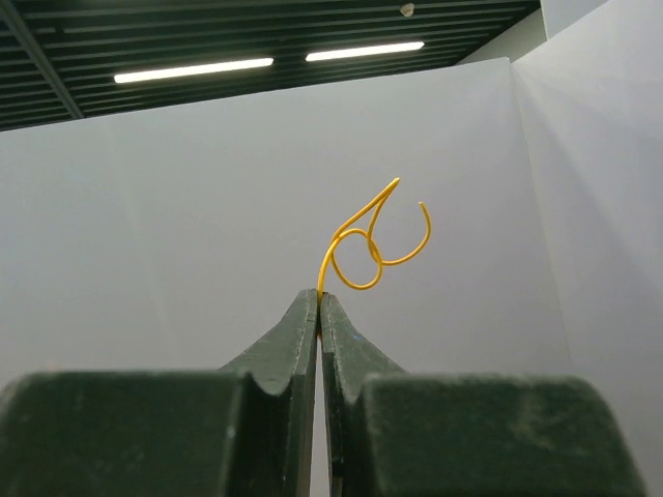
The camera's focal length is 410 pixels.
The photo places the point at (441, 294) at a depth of 83.1cm.
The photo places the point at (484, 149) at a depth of 87.8cm.
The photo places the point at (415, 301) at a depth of 81.3cm.
